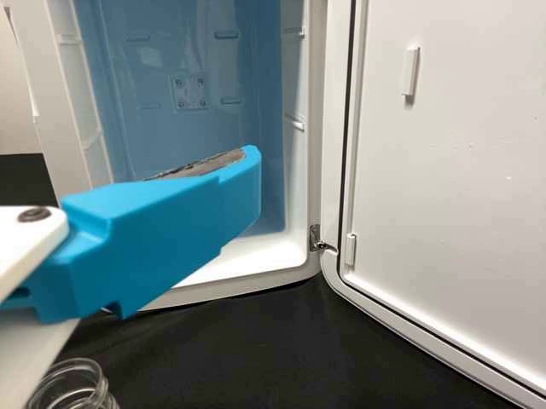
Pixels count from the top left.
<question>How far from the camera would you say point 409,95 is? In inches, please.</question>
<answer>11.3 in.</answer>
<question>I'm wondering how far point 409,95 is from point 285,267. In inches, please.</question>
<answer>9.1 in.</answer>
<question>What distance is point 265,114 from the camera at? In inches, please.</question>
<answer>19.7 in.</answer>
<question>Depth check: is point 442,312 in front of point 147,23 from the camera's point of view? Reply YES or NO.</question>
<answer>YES.</answer>
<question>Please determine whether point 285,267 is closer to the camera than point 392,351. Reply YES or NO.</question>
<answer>NO.</answer>
